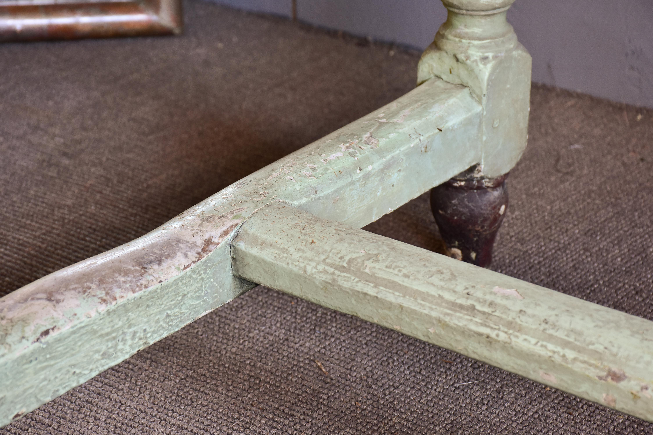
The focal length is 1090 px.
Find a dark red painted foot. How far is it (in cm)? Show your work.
Pixel: (470, 215)
Edges: (469, 262), (473, 167)
Apparent span = sqrt((473 - 469)^2 + (262 - 167)^2) = 95 px
Real span ≈ 6.6 cm
Distance = focal length * real span / apparent span = 1090 * 6.6 / 95 = 75.7 cm
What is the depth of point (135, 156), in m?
0.96
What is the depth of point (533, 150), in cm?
95.0
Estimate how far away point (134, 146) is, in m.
0.98
